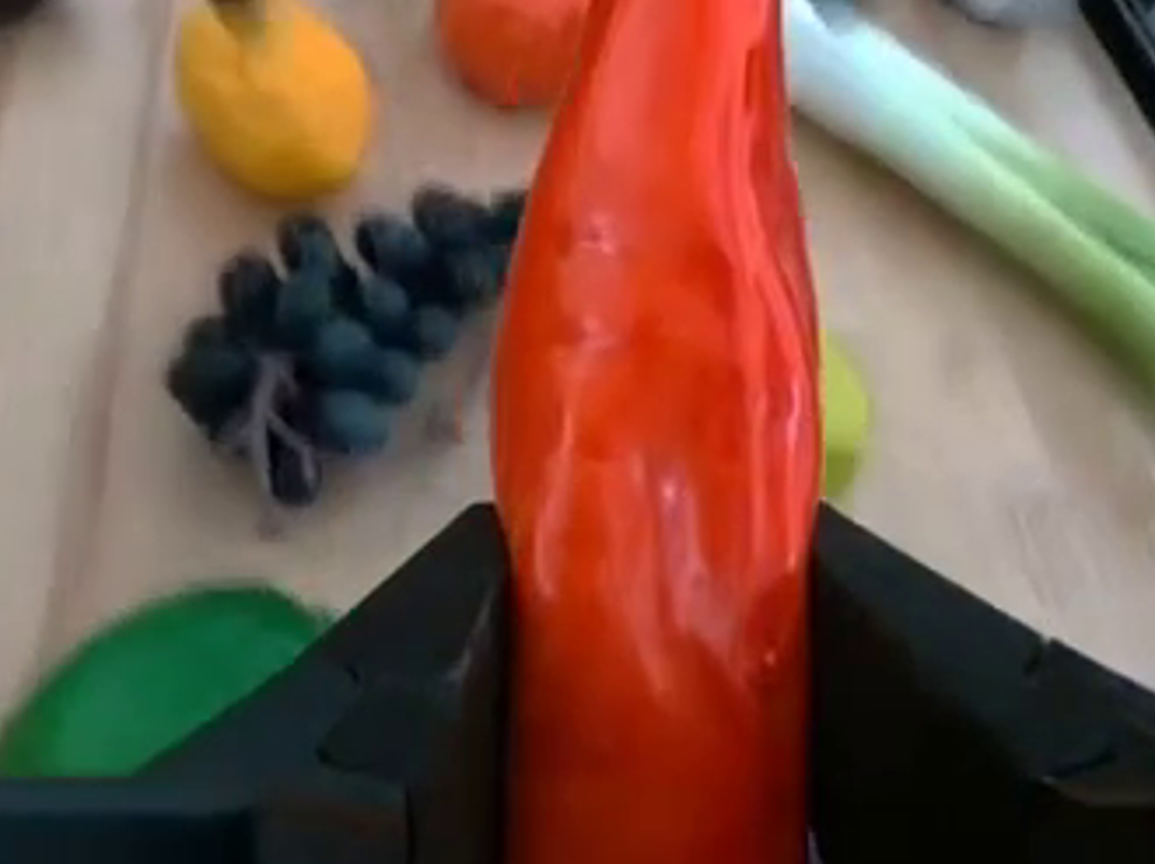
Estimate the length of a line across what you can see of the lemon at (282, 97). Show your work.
Real size ≈ 5.8 cm
Endpoints: (185, 114), (368, 84)
Size in the image = sqrt((368 - 185)^2 + (114 - 84)^2) = 185 px
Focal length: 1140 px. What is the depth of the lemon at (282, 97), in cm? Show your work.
Depth = focal length * real size / size in the image = 1140 * 5.8 / 185 = 35.7 cm
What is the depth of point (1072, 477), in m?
0.412
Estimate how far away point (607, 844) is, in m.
0.084
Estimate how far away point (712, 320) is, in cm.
9.1
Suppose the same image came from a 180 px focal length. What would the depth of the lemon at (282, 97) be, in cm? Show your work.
Depth = focal length * real size / size in the image = 180 * 5.8 / 185 = 5.6 cm
